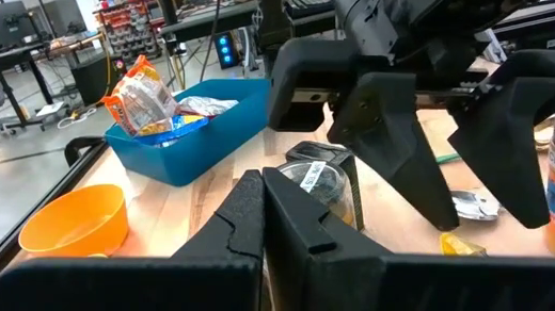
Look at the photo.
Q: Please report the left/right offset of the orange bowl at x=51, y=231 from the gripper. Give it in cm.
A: Left: 22.2 cm
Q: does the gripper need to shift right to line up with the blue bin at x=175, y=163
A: No
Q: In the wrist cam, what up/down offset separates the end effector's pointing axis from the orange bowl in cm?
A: Down: 21.0 cm
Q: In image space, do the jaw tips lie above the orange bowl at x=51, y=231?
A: Yes
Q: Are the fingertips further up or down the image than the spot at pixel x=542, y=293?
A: Up
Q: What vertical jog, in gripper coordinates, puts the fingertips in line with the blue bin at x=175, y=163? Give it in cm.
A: Down: 15.5 cm
